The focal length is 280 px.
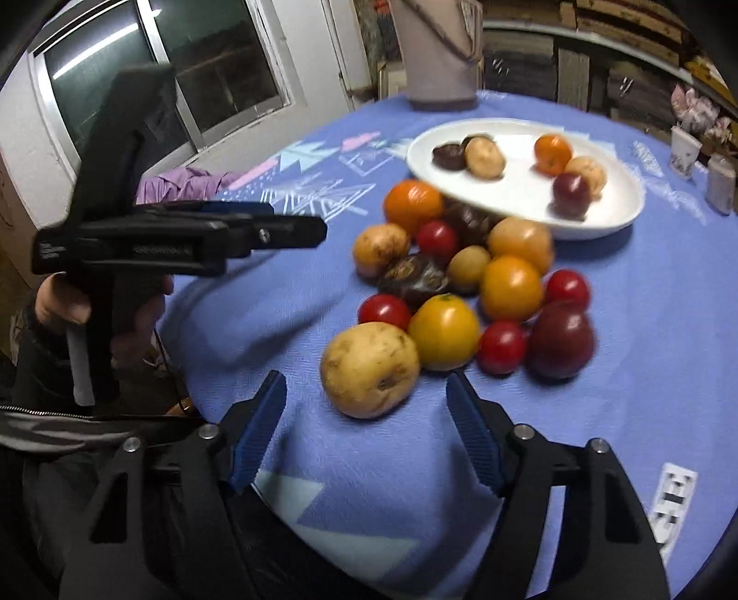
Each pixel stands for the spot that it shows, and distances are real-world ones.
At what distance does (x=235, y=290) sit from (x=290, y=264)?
5.6 centimetres

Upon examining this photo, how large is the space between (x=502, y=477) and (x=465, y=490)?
5.7 centimetres

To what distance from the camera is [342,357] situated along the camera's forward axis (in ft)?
0.391

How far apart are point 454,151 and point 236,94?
1.405m

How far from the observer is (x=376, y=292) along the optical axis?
0.643ft

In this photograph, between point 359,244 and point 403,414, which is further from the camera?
point 359,244

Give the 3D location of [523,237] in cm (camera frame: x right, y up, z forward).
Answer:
(9.5, 3.9, 14.6)

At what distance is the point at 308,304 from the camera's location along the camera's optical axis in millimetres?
203

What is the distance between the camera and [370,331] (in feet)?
0.406

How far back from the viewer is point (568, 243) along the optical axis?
185 mm

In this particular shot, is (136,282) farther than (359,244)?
No

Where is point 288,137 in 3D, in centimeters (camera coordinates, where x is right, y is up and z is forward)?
(-39.6, 86.5, 125.7)

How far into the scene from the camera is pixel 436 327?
13.1 cm

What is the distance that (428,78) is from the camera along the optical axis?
435 mm

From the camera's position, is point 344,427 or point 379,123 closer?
point 344,427

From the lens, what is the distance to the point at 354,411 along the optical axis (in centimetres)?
12.3

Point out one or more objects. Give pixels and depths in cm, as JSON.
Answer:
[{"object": "pale yellow fruit", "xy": [369, 369], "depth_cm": 11.5}, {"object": "yellow tomato", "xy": [442, 333], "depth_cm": 12.9}]

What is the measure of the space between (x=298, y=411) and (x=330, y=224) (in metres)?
0.181
